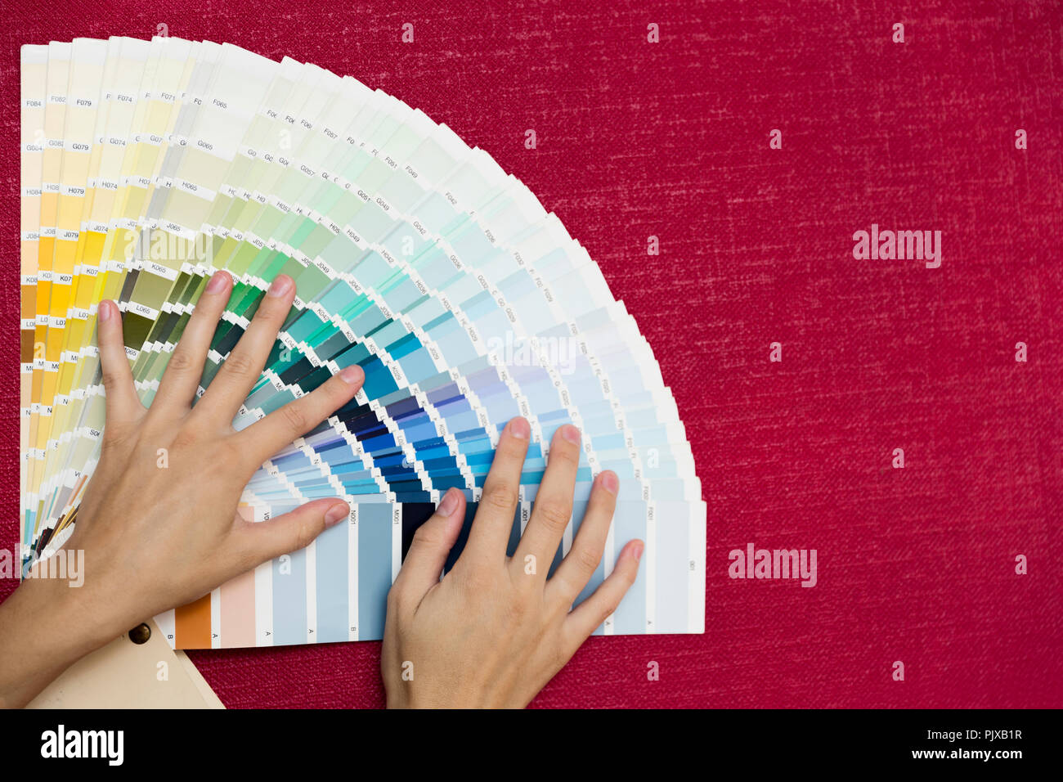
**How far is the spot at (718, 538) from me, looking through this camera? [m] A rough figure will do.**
0.57

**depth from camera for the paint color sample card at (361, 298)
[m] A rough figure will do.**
0.52

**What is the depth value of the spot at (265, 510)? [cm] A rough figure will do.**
53

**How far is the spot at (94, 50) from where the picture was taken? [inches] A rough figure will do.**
21

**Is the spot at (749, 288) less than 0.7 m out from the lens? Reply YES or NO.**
YES

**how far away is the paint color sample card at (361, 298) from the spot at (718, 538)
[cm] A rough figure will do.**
23

